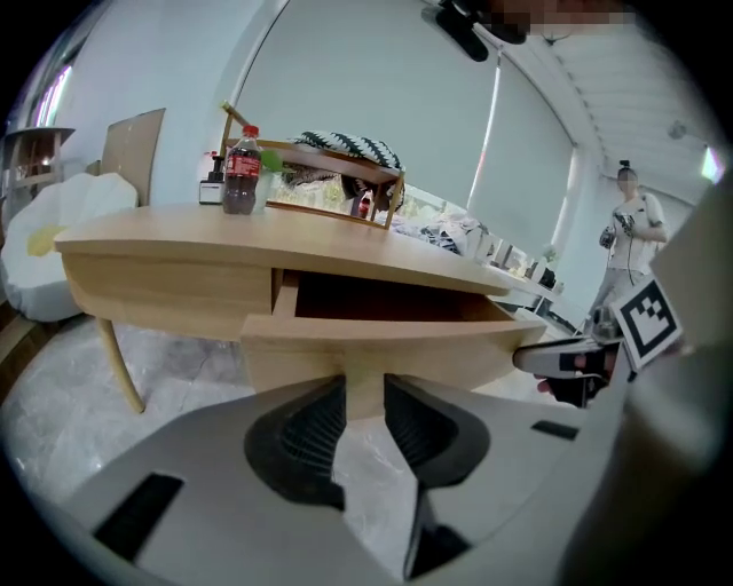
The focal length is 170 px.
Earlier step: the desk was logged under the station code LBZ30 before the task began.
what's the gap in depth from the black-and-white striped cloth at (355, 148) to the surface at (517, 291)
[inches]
About 41.6 inches
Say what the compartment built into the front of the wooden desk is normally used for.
Storing small items
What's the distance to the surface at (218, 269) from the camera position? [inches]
About 5.5 inches
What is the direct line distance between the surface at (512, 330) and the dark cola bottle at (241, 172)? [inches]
About 16.7 inches
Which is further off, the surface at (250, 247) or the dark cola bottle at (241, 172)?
The dark cola bottle at (241, 172)
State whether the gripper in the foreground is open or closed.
Slightly open
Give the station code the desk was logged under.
LBZ30
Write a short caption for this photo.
A gripper with black fingertips faces a light wooden desk with its drawer pulled open.
